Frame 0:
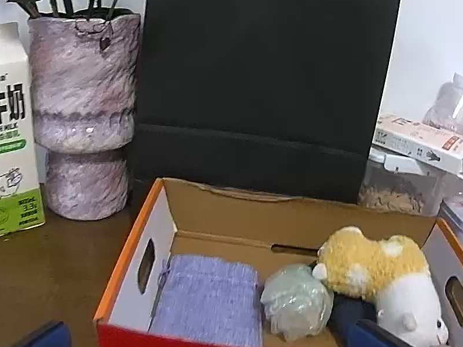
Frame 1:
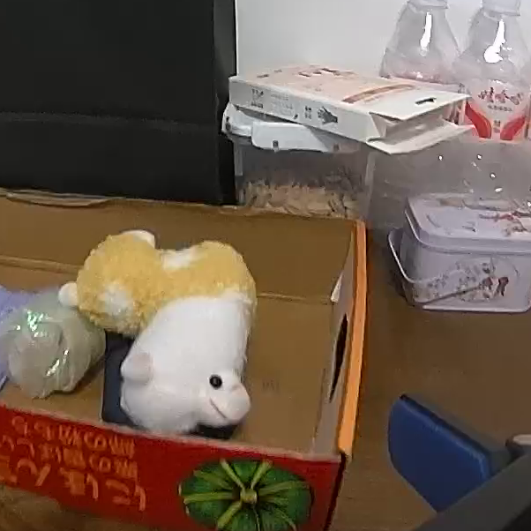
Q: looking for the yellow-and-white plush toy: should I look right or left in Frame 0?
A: right
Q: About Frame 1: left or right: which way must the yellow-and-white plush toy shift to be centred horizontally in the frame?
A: right
